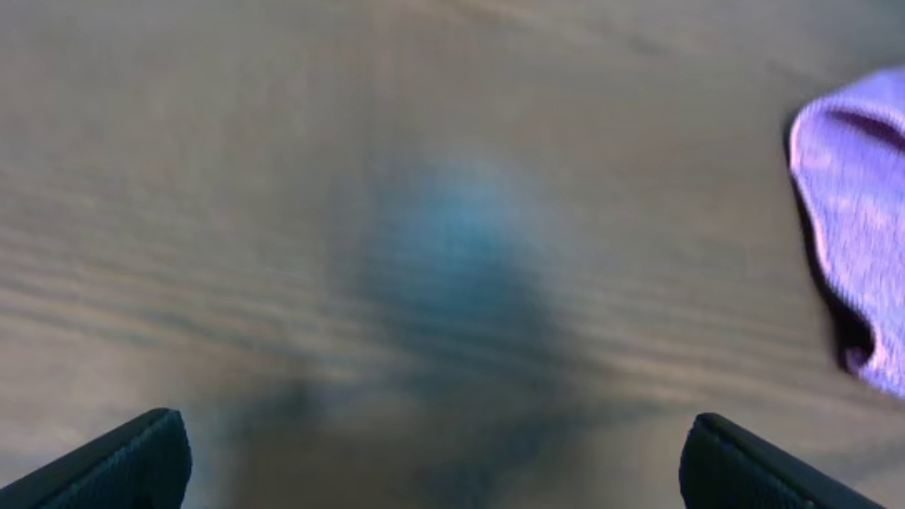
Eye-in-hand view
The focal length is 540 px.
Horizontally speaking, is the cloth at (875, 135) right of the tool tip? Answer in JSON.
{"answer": true}

